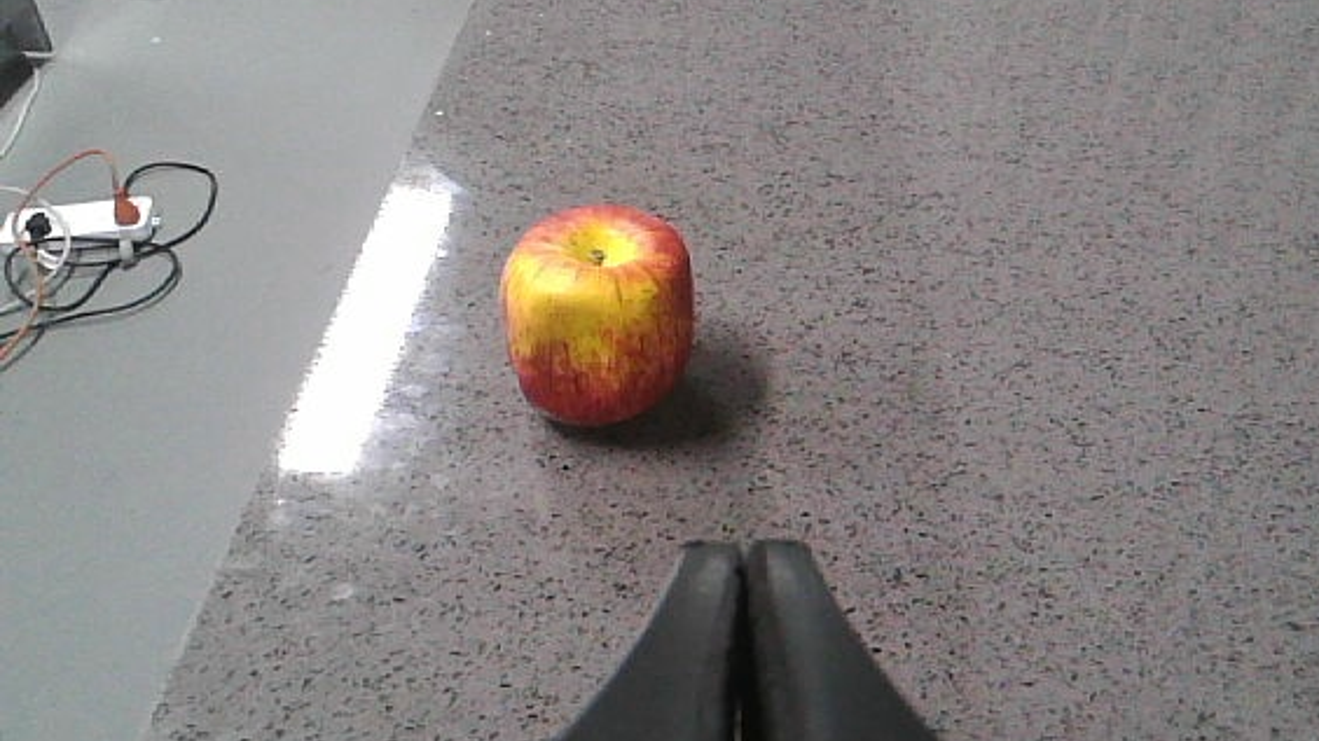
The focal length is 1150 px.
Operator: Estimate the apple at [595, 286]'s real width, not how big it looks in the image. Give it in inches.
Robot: 2.5
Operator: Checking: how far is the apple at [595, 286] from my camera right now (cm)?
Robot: 37.7
